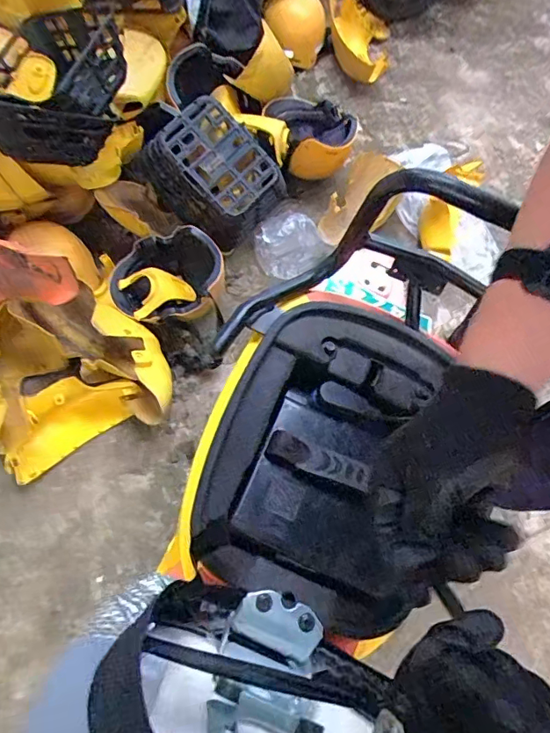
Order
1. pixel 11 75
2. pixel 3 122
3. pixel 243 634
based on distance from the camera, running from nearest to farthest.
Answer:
pixel 243 634
pixel 3 122
pixel 11 75

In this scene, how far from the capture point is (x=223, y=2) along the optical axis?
1.34 m

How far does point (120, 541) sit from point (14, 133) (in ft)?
2.80

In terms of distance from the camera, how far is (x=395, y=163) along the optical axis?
1449 mm

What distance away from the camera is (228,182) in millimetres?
1187

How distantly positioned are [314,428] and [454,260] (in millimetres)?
995

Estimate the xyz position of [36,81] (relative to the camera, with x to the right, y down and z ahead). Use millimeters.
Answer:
(-526, -628, 1081)

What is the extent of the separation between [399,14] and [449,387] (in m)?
1.77

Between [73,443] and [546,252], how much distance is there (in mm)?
1044

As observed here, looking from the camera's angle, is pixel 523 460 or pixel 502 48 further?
pixel 502 48

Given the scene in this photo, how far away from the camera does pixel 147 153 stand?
1.14 metres

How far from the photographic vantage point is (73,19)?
0.98 meters

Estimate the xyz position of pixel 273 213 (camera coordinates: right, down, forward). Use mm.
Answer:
(-4, -414, 1324)

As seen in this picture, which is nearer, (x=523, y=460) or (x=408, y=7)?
(x=523, y=460)

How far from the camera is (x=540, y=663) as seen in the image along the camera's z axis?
3.248 feet

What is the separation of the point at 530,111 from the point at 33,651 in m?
1.99

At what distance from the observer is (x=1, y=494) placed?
3.520ft

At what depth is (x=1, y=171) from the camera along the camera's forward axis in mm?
1012

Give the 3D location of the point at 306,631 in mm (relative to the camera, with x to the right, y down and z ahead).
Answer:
(28, 238, 441)

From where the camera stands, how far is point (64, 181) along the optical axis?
1110 millimetres

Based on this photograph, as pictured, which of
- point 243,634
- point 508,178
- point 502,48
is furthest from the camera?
point 502,48

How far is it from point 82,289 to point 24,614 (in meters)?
0.69

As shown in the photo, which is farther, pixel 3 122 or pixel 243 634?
pixel 3 122
